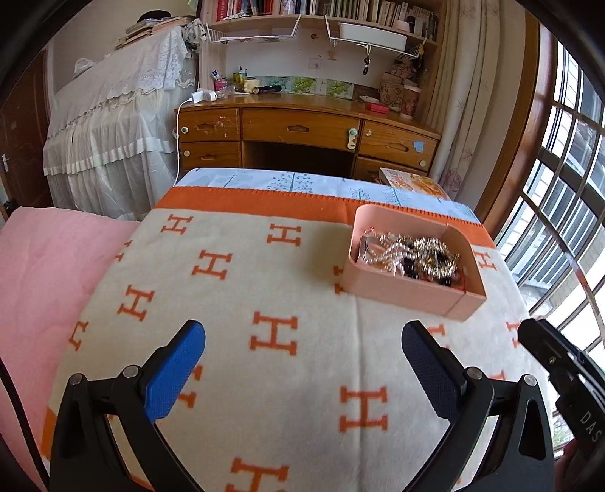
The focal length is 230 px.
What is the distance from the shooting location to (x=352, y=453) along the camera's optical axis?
13.9 centimetres

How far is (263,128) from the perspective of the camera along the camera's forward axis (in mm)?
855

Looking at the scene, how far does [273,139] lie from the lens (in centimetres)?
88.6

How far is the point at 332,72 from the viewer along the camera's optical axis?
1.023 m

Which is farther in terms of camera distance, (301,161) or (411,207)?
(301,161)

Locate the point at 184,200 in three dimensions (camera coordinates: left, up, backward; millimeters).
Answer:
(208, 100, -370)

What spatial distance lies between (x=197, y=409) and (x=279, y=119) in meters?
0.953

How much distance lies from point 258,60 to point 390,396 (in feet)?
5.126

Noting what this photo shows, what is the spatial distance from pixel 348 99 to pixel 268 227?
3.936 ft

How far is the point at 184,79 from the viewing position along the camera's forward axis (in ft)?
2.732

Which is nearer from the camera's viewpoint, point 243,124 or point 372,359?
point 372,359

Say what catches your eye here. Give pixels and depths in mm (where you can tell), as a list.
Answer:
- pink pillow [45,273]
- pink tray [401,291]: 232 mm

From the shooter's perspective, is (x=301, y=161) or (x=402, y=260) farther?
(x=301, y=161)

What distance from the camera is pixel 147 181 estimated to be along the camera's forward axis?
95.7 centimetres

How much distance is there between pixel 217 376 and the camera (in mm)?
182

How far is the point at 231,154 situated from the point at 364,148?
583 mm

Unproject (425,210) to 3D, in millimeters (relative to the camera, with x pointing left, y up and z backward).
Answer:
(-245, 90, -406)

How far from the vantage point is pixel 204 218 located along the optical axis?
336 mm
